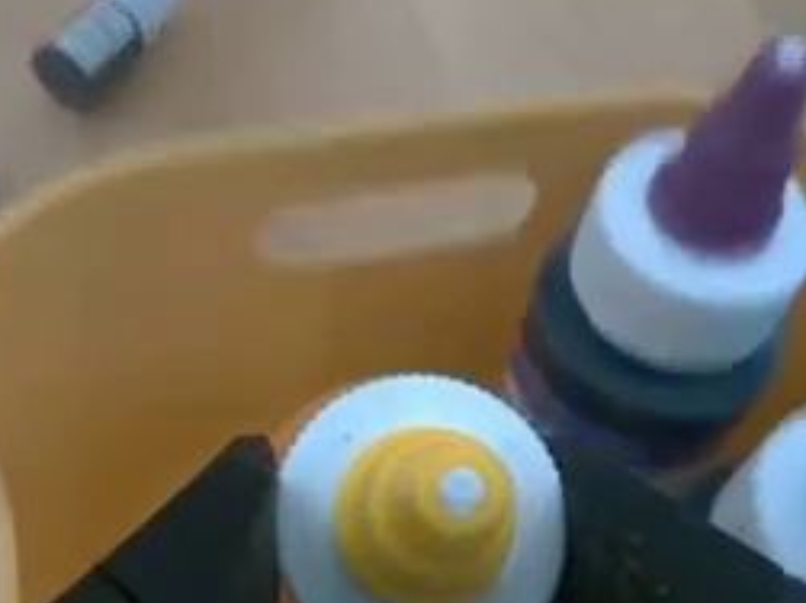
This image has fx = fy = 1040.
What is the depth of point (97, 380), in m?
0.177
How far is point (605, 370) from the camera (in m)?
0.134
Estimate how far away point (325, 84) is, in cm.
28.1
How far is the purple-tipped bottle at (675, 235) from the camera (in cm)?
12.2
